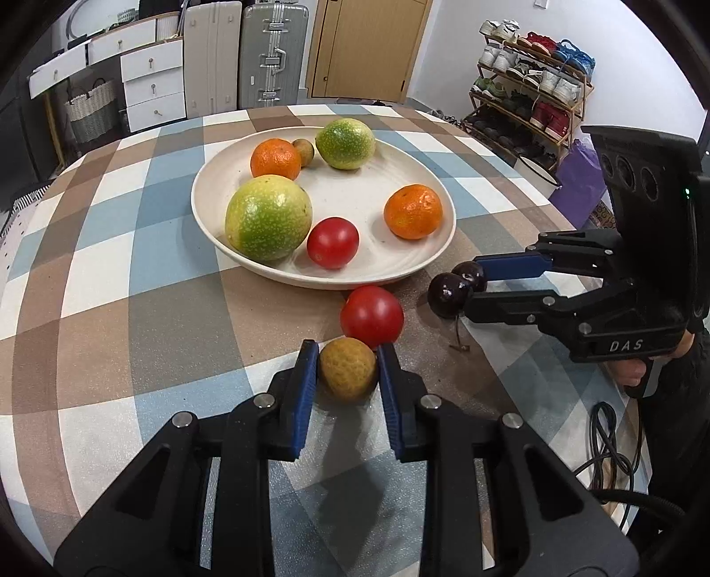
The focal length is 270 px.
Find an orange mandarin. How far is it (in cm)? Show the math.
Position in the image: (412, 212)
Endpoints: (397, 190), (430, 234)
Apparent size = √((430 − 397)² + (234 − 190)²) = 55 px
True size ≈ 4.6 cm
Depth = focal length × true size ÷ apparent size = 270 × 4.6 ÷ 55 = 22.6 cm
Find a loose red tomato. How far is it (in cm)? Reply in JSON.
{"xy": [371, 316], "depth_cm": 14.6}
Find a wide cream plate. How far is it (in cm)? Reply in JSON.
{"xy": [399, 273], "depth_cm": 17.2}
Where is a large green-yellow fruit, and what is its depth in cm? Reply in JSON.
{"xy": [267, 218], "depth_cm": 15.7}
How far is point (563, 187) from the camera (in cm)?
116.6
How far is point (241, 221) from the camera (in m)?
0.15
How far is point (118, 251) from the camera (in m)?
0.18
